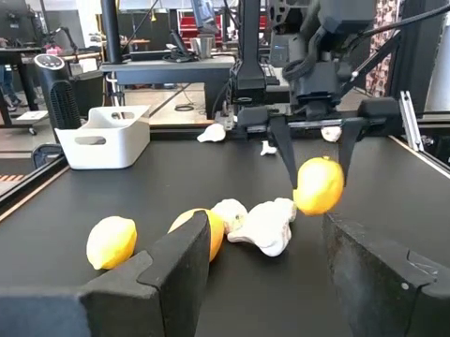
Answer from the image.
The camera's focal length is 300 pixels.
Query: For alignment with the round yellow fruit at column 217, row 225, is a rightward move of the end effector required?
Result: No.
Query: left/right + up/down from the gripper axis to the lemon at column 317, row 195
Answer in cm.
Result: Shift 7.4 cm right and 8.2 cm down.
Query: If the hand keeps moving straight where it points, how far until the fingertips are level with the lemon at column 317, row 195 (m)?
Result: 0.208 m.
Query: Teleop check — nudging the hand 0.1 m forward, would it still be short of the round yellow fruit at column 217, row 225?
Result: Yes.
